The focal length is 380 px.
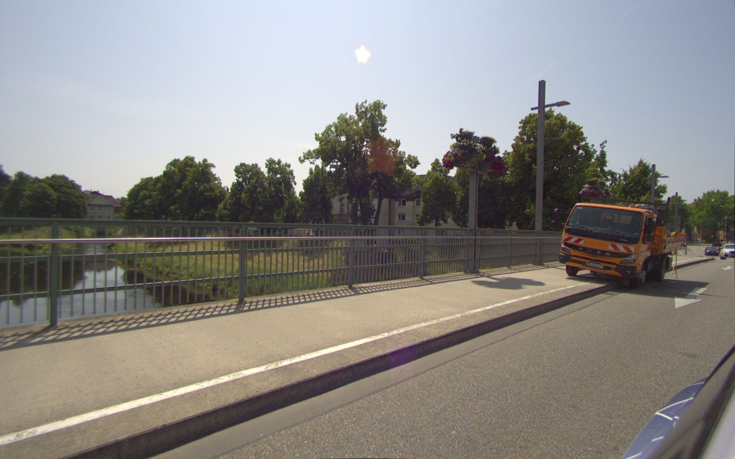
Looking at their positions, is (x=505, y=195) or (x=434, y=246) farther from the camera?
(x=505, y=195)

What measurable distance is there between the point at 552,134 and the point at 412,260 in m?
38.3

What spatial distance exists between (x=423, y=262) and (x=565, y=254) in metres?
4.55

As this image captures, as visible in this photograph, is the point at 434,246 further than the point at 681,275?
No

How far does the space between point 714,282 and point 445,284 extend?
9.66 metres

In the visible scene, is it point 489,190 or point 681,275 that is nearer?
point 681,275

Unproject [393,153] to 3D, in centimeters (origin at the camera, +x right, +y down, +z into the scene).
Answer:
(410, -920, 5091)

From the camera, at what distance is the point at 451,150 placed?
11.0 meters

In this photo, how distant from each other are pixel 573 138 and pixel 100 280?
43.9m

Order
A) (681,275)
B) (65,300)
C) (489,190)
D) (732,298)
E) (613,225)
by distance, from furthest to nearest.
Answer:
(489,190) > (681,275) > (613,225) > (732,298) > (65,300)

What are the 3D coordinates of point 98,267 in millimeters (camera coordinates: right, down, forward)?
(-3475, 538, 4993)

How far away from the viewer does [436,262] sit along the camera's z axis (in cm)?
1016

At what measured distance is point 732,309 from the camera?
7391 millimetres

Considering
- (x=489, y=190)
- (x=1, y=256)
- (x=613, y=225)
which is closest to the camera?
(x=1, y=256)

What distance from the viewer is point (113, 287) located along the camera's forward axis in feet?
16.9

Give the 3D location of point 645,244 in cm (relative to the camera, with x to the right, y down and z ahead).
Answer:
(742, 48, 995)

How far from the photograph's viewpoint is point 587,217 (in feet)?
39.1

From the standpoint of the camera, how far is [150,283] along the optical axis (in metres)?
5.47

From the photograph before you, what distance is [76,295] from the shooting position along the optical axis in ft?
15.8

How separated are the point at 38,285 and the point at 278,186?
72.4 metres

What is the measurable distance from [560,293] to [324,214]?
5980cm

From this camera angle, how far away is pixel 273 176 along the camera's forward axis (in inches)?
2983

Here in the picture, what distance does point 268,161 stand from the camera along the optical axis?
7483 cm
